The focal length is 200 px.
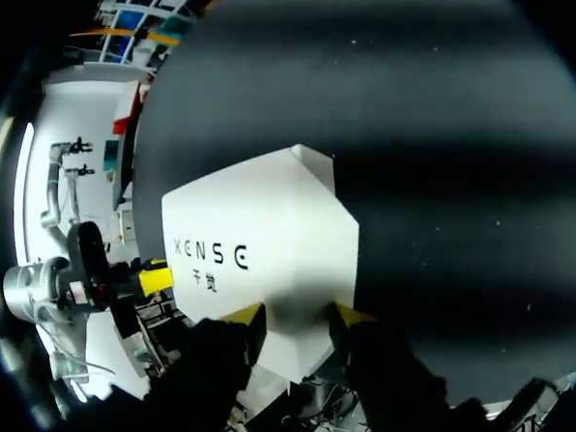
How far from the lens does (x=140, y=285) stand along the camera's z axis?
0.17 m

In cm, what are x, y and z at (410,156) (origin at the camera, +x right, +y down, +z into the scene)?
(6.9, -3.5, 9.6)

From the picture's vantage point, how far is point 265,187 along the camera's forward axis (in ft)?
0.34

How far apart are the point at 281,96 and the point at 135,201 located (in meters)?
0.63

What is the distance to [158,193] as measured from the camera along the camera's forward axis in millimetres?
350

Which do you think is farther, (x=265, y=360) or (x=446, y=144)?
(x=265, y=360)

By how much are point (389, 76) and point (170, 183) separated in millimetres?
334

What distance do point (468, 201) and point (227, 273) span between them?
0.15m

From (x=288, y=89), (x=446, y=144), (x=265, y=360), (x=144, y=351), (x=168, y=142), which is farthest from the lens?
(x=144, y=351)

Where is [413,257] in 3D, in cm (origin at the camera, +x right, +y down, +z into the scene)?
(7.2, 2.3, 9.8)

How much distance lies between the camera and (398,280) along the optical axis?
0.10 meters

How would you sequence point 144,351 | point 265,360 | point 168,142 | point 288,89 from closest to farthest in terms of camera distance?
point 265,360
point 288,89
point 168,142
point 144,351

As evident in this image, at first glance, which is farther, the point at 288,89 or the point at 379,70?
the point at 288,89

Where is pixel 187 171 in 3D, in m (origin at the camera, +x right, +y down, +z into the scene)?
(-0.142, -0.064, 0.256)

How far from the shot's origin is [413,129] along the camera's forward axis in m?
0.09

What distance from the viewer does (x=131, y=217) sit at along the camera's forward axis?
6.921ft

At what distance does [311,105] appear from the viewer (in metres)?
0.13

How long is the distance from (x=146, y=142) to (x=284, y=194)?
56.0 cm

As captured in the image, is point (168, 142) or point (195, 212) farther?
point (168, 142)

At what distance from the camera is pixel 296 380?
4.01 inches

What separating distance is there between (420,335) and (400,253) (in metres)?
0.06

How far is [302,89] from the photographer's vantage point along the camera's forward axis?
137mm

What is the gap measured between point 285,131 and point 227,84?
0.12 meters
